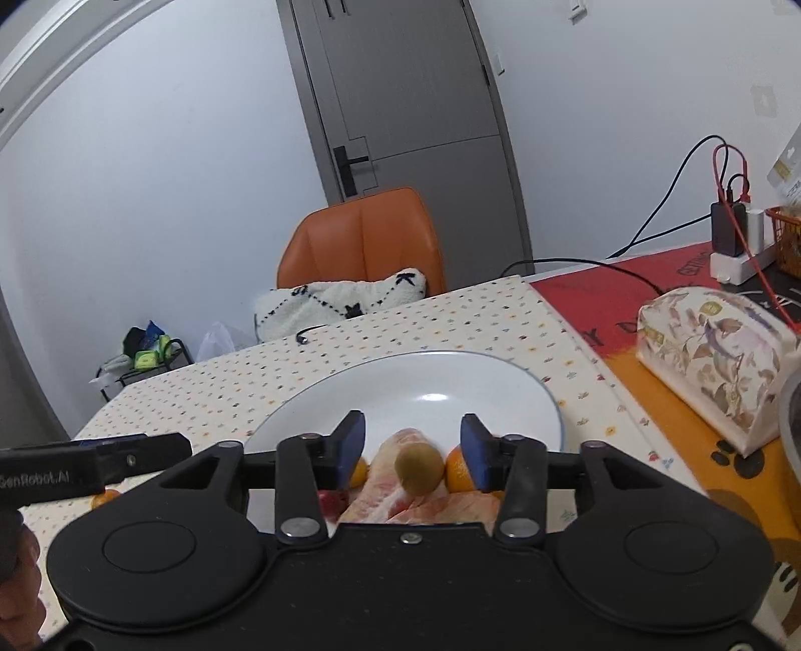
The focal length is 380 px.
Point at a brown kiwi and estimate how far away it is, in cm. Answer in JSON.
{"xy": [424, 480], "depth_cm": 17.0}
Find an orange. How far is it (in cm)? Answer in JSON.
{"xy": [457, 475], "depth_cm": 17.1}
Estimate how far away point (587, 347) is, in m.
0.298
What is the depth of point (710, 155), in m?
0.493
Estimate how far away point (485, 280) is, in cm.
177.3
